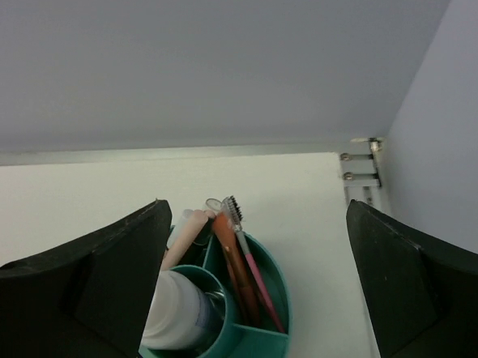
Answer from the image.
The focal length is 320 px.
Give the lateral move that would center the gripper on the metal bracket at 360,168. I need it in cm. Close to 13.5cm right.
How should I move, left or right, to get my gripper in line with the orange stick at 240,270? Pretty sure it's left.
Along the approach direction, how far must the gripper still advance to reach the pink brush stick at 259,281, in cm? 1.5cm.
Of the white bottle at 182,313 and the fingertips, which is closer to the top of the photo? The fingertips are nearer the top of the photo than the white bottle at 182,313.
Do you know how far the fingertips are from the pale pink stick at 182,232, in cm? About 11.4cm straight-line.
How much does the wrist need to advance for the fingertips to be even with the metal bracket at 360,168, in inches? That'd be 7.3in.
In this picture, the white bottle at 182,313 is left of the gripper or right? That's left.
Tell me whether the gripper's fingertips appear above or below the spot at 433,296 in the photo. In the photo, the gripper's fingertips are above the spot at 433,296.
